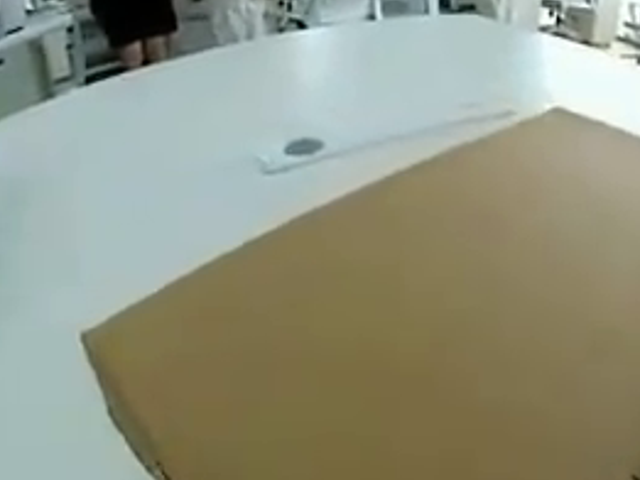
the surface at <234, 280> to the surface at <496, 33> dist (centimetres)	95
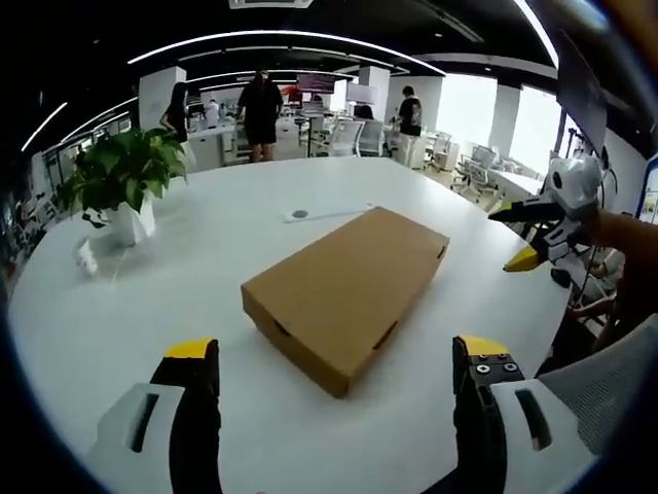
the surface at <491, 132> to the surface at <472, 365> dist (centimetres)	560
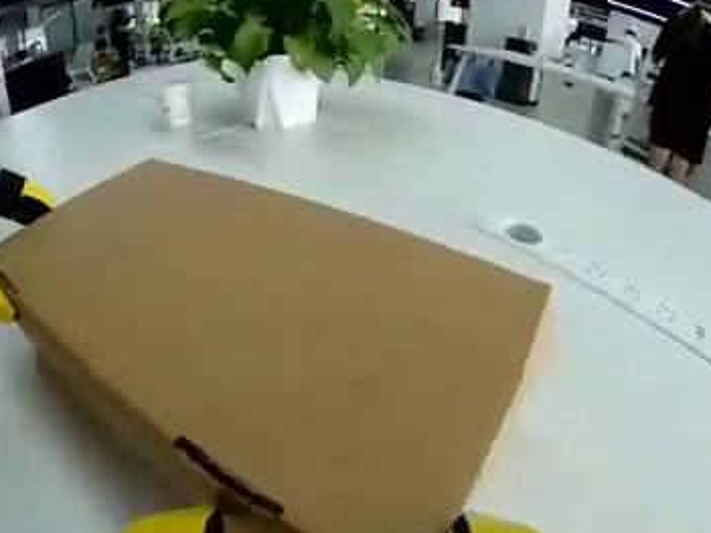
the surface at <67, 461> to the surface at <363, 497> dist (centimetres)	19
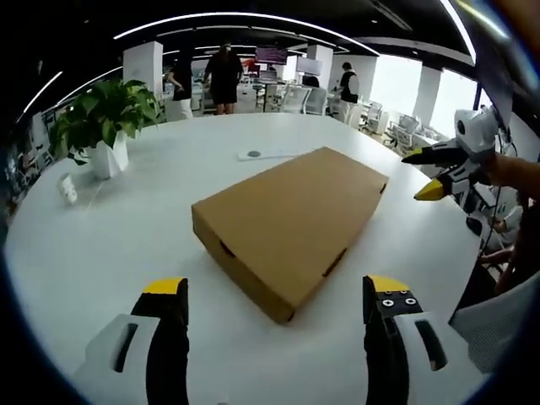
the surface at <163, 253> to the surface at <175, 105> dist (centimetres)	311
